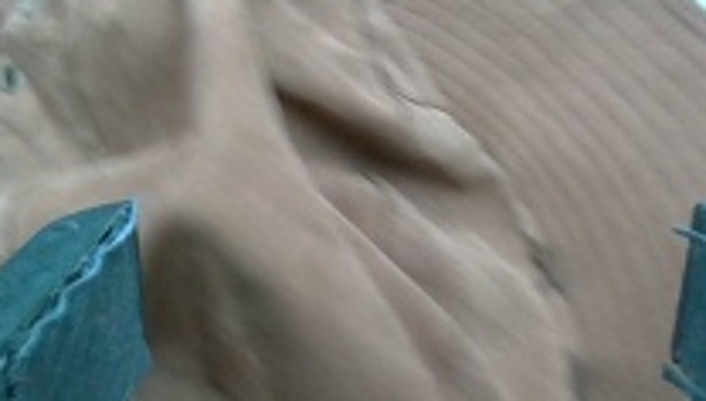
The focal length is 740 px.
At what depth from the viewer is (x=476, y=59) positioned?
26.6 cm

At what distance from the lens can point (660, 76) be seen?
24.6 cm

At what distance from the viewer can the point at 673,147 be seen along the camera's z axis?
239 millimetres

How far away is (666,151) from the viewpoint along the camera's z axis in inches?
9.42

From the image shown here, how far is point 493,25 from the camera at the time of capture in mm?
266

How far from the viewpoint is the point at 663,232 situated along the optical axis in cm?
23.2

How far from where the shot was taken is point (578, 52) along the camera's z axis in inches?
10.12
